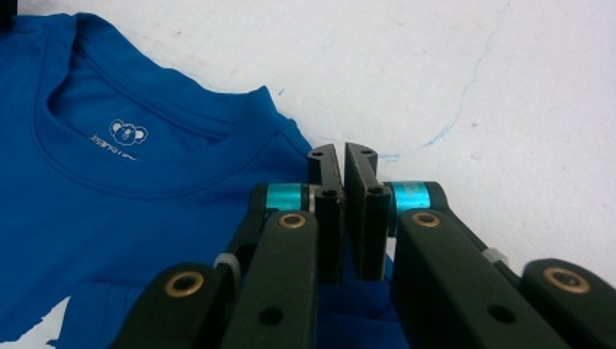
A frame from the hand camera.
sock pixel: Sock not found
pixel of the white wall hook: No white wall hook in this image
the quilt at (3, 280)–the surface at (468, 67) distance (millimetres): Can't see any quilt
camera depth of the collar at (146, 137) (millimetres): 136
